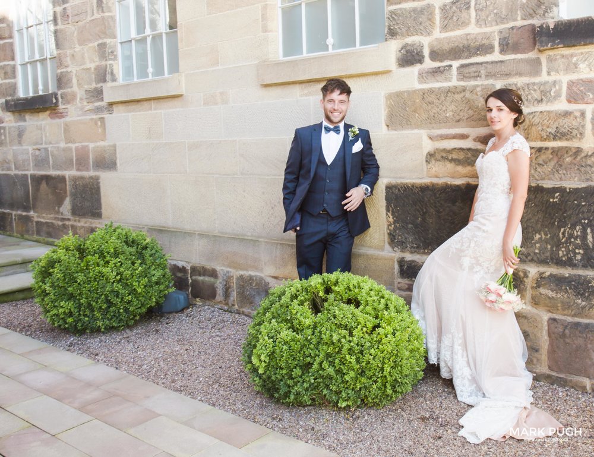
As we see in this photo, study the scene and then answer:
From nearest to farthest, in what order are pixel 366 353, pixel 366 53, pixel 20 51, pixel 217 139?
pixel 366 353 → pixel 366 53 → pixel 217 139 → pixel 20 51

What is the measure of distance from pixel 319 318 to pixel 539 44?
1.99m

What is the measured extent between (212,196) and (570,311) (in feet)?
10.2

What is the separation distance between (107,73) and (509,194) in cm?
451

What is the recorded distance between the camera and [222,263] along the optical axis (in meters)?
5.50

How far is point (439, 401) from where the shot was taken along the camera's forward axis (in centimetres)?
356

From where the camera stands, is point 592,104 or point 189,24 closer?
point 592,104

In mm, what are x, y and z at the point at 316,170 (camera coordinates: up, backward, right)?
(402, -4246, 137)

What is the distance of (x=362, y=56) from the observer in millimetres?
4266

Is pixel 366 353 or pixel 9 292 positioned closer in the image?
pixel 366 353

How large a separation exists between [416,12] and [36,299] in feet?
12.1

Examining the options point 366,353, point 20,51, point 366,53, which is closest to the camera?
point 366,353

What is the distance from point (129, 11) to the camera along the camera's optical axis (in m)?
6.30

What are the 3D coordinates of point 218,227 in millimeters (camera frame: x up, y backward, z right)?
(11, -5484, -697)

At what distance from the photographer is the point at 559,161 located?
356cm

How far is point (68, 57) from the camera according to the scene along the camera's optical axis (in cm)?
679

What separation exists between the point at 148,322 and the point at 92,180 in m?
2.07

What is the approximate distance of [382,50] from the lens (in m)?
4.16

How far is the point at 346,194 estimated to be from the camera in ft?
13.9

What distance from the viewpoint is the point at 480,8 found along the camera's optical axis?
12.3 ft

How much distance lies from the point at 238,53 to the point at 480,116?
2210 mm

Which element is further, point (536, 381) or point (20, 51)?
point (20, 51)

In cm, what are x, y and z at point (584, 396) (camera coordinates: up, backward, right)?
(-98, -358, 167)
